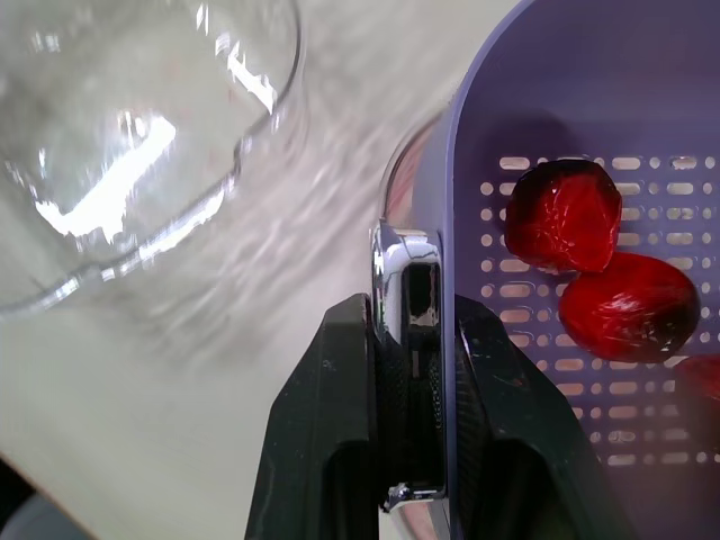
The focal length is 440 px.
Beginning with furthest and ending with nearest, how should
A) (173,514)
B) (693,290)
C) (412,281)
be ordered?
(173,514) → (693,290) → (412,281)

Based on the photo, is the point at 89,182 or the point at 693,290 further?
the point at 89,182

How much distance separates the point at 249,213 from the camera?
8.32 inches

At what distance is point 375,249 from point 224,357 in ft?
0.51

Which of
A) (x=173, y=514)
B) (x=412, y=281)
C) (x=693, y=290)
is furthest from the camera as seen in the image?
(x=173, y=514)

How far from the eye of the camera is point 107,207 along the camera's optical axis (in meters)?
0.21

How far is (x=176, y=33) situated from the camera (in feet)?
0.71

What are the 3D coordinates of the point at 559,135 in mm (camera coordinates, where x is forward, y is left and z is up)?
(124, -56, 39)

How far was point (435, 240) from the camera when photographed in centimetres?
7.2

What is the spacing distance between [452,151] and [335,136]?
153 millimetres

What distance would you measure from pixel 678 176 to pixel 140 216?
0.716ft

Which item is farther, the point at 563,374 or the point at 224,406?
the point at 224,406

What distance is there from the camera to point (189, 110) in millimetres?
213

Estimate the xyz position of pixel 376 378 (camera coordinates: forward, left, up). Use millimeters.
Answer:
(72, -2, -17)

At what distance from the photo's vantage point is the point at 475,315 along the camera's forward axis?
76mm

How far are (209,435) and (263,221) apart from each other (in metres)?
0.10

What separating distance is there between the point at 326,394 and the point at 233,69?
202 mm

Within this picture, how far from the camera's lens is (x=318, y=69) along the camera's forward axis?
0.699ft

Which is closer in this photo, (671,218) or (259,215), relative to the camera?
(671,218)

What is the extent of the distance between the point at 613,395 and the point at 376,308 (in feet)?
0.34

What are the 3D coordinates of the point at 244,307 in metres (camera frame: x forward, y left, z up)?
(0.209, 0.056, -0.016)

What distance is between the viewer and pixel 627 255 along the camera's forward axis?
0.12 m

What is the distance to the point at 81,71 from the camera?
0.699 feet
